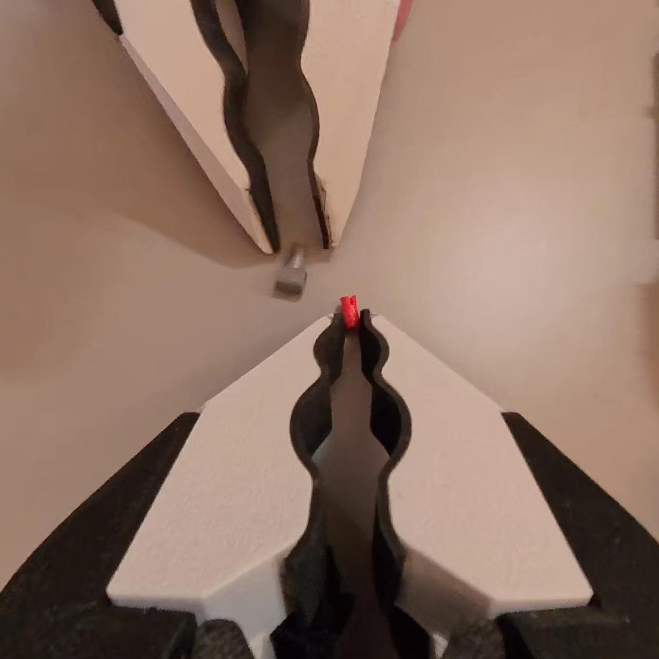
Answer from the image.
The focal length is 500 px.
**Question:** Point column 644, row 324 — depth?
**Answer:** 6.1 inches

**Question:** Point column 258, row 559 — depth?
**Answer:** 2.6 inches

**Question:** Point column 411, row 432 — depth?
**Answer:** 3.5 inches

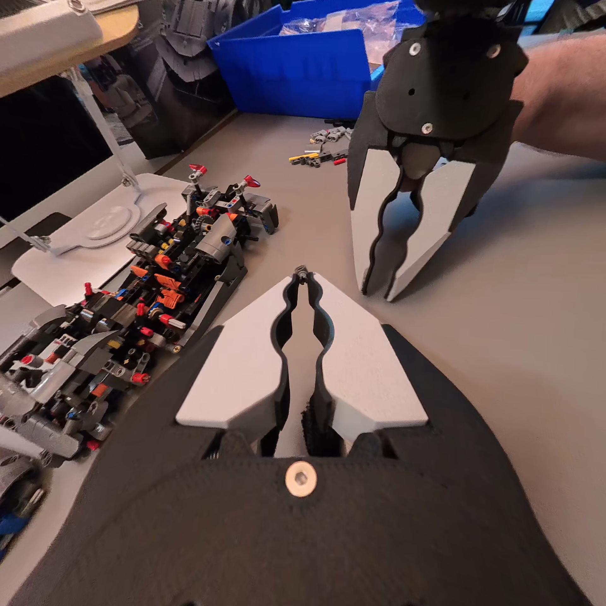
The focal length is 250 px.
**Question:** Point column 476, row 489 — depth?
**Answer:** 2.0 inches

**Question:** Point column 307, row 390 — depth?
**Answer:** 7.2 inches

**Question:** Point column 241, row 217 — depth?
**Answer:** 10.4 inches

